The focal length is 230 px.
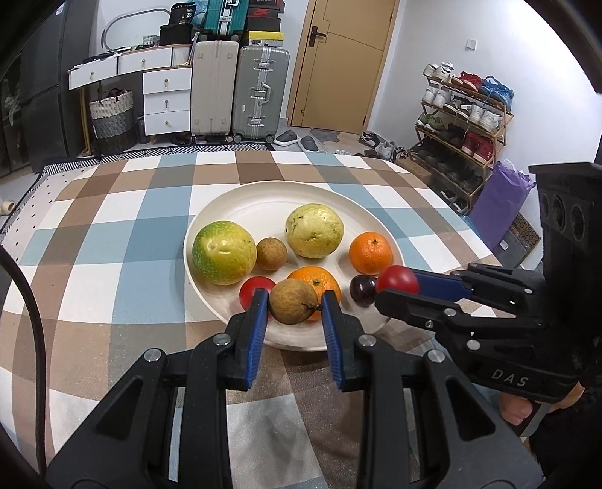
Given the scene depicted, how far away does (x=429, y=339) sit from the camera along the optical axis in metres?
0.20

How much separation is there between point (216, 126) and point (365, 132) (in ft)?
5.49

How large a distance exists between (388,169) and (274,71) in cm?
140.5

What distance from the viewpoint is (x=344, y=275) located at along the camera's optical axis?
242 mm

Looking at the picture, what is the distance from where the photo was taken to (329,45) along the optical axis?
1.76 metres

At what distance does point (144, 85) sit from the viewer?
3.882ft

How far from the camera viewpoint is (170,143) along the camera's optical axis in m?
1.61

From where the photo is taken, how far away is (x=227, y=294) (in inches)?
7.83

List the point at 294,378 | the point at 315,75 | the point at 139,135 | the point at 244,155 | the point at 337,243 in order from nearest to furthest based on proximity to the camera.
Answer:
the point at 294,378, the point at 337,243, the point at 244,155, the point at 139,135, the point at 315,75

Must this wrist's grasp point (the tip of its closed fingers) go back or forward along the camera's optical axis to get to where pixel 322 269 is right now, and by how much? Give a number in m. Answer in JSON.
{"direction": "forward", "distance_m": 0.061}

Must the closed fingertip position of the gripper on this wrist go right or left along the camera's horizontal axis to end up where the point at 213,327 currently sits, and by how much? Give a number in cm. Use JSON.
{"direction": "left", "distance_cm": 6.9}

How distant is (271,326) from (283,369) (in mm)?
38

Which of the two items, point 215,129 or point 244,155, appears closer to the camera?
point 244,155

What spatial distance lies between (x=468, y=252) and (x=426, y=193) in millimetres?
195

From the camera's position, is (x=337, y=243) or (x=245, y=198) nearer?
(x=337, y=243)

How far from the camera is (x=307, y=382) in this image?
156 mm

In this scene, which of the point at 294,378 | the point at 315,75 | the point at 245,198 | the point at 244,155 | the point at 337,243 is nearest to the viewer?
the point at 294,378

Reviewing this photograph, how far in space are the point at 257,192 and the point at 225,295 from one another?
0.493ft

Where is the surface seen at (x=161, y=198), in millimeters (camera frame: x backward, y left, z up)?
(-291, 193, 54)

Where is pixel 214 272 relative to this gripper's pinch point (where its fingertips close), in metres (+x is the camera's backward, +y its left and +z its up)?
(-0.042, 0.063, 0.006)

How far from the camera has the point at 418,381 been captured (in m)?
0.06

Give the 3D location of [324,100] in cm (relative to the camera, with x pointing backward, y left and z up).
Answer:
(-224.4, -32.7, 151.1)

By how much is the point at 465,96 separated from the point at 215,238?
2.12m

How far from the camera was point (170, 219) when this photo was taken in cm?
26.5

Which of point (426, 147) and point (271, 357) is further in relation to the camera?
point (426, 147)

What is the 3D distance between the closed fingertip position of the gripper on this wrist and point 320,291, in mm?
50

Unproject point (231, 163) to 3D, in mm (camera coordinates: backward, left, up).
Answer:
(-399, 117, 134)
